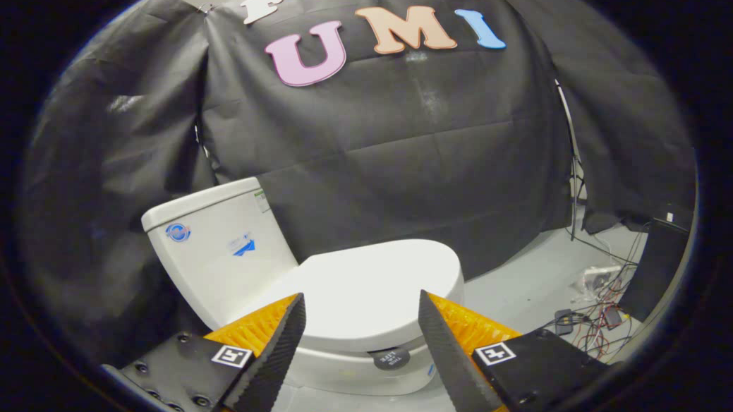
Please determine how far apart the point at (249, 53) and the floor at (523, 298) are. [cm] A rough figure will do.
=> approx. 149 centimetres
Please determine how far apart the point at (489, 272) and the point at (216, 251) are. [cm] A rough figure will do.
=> approx. 97 centimetres
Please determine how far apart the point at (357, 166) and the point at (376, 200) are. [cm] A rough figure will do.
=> approx. 14 centimetres
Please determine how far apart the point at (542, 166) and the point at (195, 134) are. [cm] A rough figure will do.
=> approx. 136 centimetres
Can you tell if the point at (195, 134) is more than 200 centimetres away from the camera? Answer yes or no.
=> no
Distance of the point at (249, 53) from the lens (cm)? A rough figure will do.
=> approx. 64 centimetres
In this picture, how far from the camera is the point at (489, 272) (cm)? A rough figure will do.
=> approx. 84 centimetres
